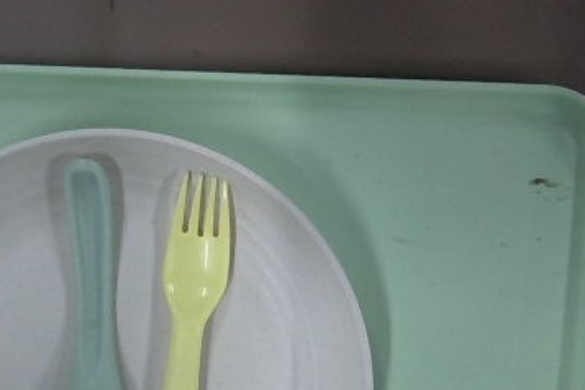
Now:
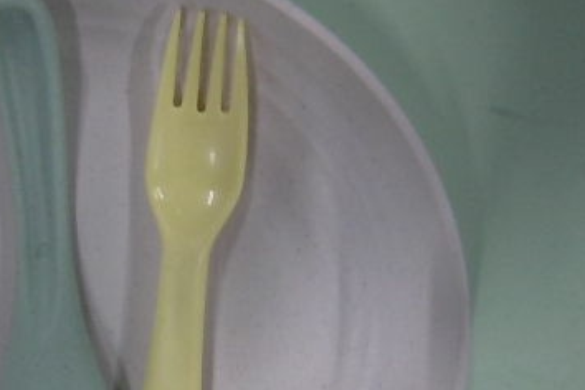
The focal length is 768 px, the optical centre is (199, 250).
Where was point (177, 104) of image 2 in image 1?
[185, 231]
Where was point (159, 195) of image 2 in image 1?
[171, 289]
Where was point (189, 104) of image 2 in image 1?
[192, 231]
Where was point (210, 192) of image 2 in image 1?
[204, 288]
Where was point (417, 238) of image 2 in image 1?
[340, 322]
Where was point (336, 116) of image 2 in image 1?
[287, 241]
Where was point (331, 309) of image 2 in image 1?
[286, 371]
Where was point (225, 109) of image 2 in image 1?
[215, 235]
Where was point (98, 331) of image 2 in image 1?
[127, 381]
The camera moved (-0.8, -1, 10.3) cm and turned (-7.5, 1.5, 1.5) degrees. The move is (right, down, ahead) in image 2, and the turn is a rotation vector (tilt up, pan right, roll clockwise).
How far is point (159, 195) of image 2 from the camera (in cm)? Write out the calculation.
In image 1: (171, 289)
Lens distortion: small
With the camera's turn undone = (171, 289) rotated by (7.5, -1.5, -1.5) degrees = (150, 189)
Shift in x = 150 - 159 = -9 px, too small to triangulate
Depth by eye ~ 19.6 cm
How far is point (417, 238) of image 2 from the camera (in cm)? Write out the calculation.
In image 1: (340, 322)
Lens distortion: small
With the camera's turn undone = (340, 322) rotated by (7.5, -1.5, -1.5) degrees = (319, 218)
Shift in x = 319 - 417 = -98 px
Pixels from centre = 319 - 199 = 120 px
Depth = (focal length * move right - pixels from centre * move ahead) / shift = (768 * (-0.8) - 120 * 10.3) / (-98) = (-614.4 - 1236) / (-98) = -1850.4 / (-98) = 18.9 cm
